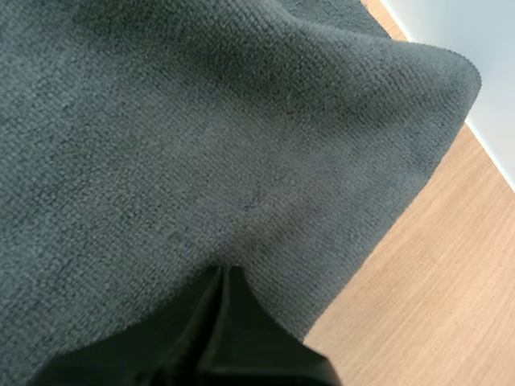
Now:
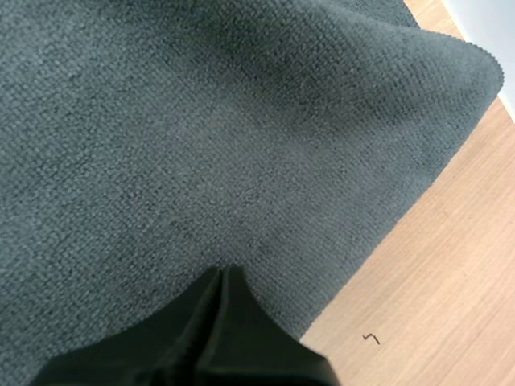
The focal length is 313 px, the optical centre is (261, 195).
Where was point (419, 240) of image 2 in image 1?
[448, 286]
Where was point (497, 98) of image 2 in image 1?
out of view
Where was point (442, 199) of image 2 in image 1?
[471, 240]
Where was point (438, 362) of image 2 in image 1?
out of view
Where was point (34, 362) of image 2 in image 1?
out of view
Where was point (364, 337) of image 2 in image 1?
out of view
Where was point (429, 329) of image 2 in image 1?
out of view
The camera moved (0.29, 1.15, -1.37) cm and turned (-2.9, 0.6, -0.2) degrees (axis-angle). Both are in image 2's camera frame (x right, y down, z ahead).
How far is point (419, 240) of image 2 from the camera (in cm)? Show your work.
Same point in image 1: (448, 286)
Lens distortion: small
With the camera's turn undone = (448, 286) rotated by (2.9, -0.6, 0.2) degrees = (441, 269)
Shift in y = 269 - 240 = 29 px
Pixels from centre = 269 - 195 = 74 px
Depth = (focal length * move down - pixels from centre * move ahead) / shift = (313 * 1.15 - 74 * (-1.37)) / 29 = (359.95 - (-101.38)) / 29 = 461.33 / 29 = 15.9 cm
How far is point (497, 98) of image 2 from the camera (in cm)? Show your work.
Same point in image 1: out of view, so can't triangulate
Depth by eye ≈ 17.5 cm
